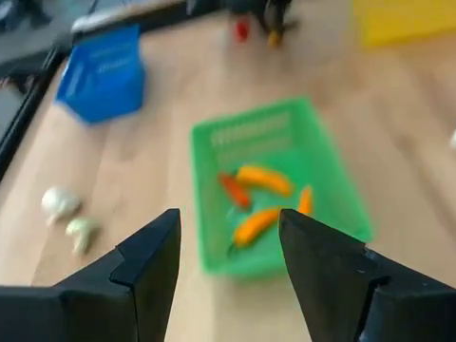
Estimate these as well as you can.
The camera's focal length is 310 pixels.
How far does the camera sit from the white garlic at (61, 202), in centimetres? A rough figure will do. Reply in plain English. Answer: In this image, the depth of the white garlic at (61, 202) is roughly 33 centimetres.
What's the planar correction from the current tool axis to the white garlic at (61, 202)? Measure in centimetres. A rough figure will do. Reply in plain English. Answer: To center the white garlic at (61, 202) on the tool axis, the gripper moves 17 centimetres left and 9 centimetres down.
